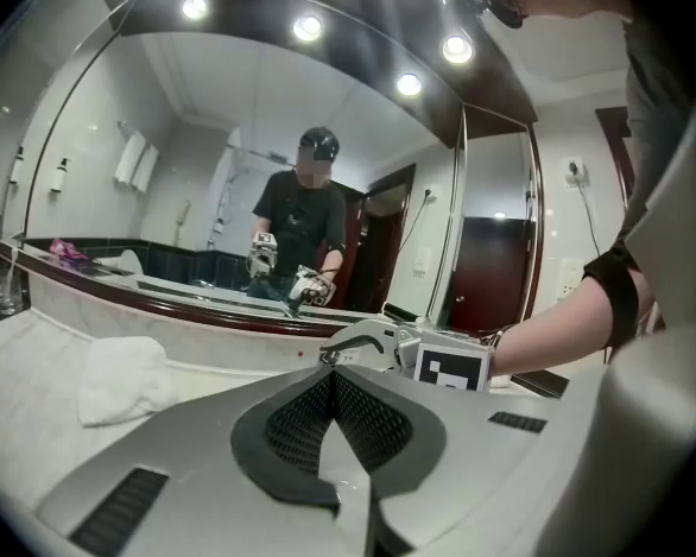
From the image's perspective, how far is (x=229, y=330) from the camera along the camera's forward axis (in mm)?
291

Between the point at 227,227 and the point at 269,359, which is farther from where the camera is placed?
the point at 227,227

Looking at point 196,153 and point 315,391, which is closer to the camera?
point 315,391

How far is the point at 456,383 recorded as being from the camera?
120mm

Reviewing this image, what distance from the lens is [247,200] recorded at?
1.852 metres

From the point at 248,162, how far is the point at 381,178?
138.0cm

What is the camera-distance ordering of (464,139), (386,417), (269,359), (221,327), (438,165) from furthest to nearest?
(438,165), (464,139), (269,359), (221,327), (386,417)

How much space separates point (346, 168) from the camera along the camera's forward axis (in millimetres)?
1773

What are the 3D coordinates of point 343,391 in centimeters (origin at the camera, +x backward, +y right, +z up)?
(-9.3, -0.1, -6.5)

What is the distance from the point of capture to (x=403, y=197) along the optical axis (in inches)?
53.34

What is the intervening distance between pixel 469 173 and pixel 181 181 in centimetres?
246.3

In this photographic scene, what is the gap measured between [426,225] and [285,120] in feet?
4.625

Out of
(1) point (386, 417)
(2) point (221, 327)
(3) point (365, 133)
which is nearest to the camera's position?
(1) point (386, 417)

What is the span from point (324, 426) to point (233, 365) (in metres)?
0.318

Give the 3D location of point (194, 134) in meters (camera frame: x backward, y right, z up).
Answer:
(-1.001, -1.365, 1.320)

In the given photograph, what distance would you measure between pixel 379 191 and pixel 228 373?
1876 millimetres

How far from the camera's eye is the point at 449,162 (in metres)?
0.941

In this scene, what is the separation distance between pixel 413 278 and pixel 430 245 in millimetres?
225

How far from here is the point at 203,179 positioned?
3.844ft

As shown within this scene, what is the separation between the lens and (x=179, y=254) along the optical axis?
1.206 m

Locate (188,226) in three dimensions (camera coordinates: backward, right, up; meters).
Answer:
(-1.187, -1.393, 0.462)

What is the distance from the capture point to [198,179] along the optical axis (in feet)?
3.763

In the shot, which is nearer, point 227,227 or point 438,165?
point 438,165
